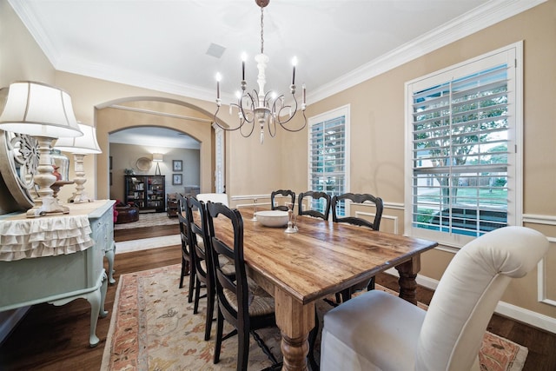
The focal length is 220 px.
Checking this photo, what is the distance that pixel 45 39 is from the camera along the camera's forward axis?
229 cm

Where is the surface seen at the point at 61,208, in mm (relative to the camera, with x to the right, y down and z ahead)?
(-1597, 166, 1597)

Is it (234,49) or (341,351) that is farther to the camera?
(234,49)

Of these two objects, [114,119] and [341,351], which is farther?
[114,119]

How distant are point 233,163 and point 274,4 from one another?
102 inches

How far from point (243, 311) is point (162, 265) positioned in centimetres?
252

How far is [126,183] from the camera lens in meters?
8.18

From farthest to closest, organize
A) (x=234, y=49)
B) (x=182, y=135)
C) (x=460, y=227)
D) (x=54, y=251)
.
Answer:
1. (x=182, y=135)
2. (x=234, y=49)
3. (x=460, y=227)
4. (x=54, y=251)

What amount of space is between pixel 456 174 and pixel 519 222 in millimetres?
595

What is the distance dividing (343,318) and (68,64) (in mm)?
4011

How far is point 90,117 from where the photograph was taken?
288cm

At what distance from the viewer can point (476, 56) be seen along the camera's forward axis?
6.68ft

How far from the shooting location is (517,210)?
1809mm

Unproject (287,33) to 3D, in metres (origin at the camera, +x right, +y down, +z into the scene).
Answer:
(0.10, -1.57, 2.24)

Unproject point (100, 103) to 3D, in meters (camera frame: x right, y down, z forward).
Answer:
(-2.42, -1.11, 2.95)

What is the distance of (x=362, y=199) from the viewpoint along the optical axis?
1916 mm

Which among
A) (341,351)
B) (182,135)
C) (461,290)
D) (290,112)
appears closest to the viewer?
(461,290)

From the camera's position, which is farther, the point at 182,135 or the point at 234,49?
the point at 182,135

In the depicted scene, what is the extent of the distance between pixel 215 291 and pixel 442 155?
2.51 meters

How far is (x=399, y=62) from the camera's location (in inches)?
102

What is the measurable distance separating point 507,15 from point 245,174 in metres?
3.69

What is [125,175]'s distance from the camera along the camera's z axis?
818 cm

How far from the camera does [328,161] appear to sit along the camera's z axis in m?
3.53
